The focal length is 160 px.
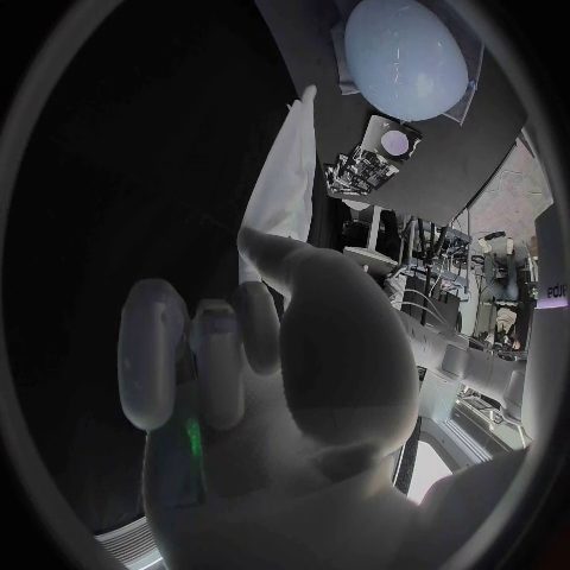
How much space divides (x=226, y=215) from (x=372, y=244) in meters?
1.471

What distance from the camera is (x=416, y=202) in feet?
1.561

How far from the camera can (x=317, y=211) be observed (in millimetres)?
1589

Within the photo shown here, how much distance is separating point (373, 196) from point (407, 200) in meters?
0.149

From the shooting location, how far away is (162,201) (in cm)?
34.8

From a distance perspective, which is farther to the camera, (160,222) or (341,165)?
(341,165)

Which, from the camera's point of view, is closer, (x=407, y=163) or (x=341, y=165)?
(x=407, y=163)

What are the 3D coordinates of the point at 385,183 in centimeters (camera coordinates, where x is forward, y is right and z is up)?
(48.5, 39.8, 30.7)

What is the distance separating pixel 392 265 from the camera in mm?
1335

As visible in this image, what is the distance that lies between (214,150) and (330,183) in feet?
1.570

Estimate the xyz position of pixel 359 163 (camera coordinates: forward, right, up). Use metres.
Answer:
(0.458, 0.275, 0.338)

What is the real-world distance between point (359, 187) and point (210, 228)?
59.4 cm

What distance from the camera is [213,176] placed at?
468 mm

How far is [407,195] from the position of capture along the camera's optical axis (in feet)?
1.542

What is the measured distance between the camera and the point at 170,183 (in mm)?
353

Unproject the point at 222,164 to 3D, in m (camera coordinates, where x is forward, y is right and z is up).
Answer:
(0.486, -0.205, 0.341)

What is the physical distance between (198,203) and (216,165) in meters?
0.126

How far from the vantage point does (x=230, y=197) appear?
0.561 m

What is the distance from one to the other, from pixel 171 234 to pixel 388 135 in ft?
2.179

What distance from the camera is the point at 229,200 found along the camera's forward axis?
1.841 ft
